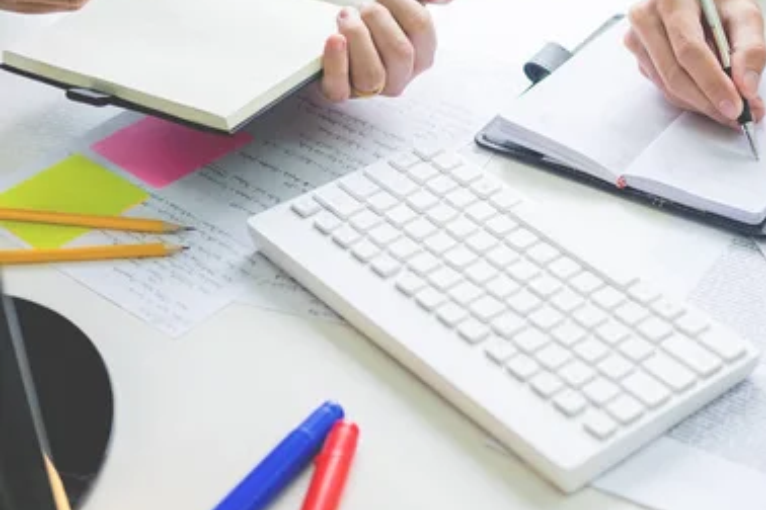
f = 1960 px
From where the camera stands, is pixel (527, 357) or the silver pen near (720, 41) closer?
Pixel (527, 357), I think.
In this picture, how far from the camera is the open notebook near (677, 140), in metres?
It's about 1.040 metres away.
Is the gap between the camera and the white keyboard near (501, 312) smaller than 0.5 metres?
no
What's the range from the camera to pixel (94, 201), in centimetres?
Looks like 101.5 centimetres.
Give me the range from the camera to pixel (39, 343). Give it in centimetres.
About 91.5 centimetres from the camera.
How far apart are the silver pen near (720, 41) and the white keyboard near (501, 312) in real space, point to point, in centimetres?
About 22.7 centimetres.
